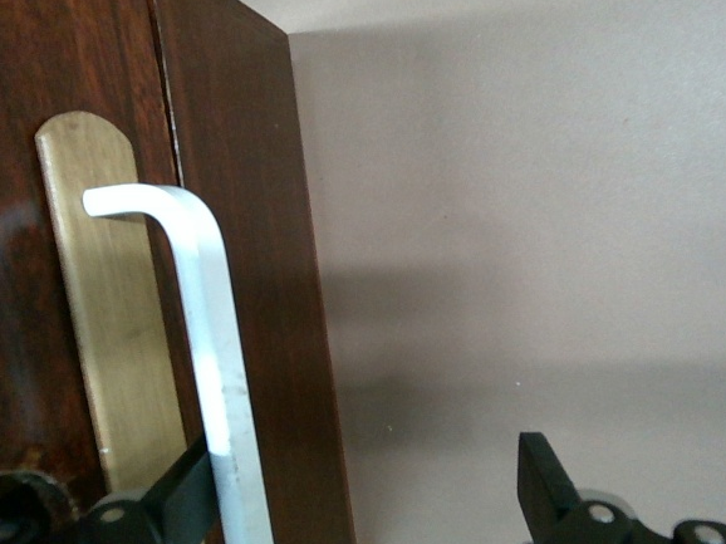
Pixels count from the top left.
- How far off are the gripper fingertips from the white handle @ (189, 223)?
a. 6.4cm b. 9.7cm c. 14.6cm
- b. 9.7cm
